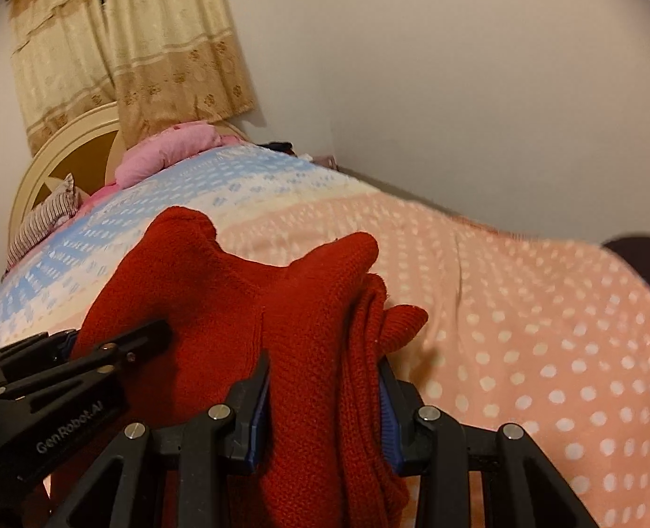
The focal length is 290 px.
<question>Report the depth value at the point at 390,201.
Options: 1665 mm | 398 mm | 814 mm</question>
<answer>398 mm</answer>
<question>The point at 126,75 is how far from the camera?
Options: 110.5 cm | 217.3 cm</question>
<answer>110.5 cm</answer>
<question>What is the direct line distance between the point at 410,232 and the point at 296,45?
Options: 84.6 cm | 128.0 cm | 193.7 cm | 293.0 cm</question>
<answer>193.7 cm</answer>
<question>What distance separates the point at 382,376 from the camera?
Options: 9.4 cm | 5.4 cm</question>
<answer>9.4 cm</answer>
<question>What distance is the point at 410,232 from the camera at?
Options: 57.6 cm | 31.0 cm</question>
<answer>31.0 cm</answer>
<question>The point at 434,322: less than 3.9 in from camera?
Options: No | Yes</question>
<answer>No</answer>
